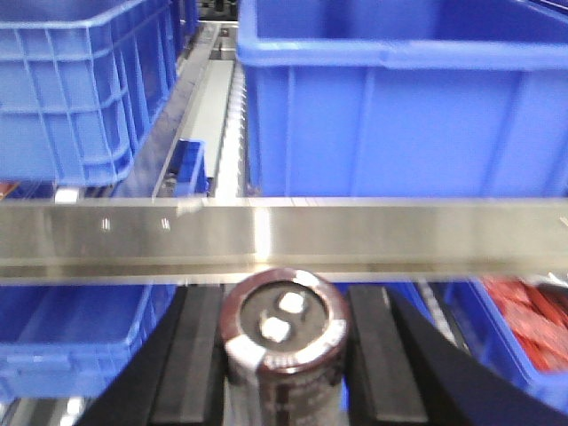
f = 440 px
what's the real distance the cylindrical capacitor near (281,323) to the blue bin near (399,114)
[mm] Somewhere around 336 mm.
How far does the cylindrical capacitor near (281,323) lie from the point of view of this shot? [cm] It's roughly 9 cm from the lens.
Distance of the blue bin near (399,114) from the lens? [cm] Looks like 40 cm.
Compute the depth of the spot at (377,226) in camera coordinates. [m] Roughly 0.45 m.
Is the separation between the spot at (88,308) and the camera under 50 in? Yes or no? yes
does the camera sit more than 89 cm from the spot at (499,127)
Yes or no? no
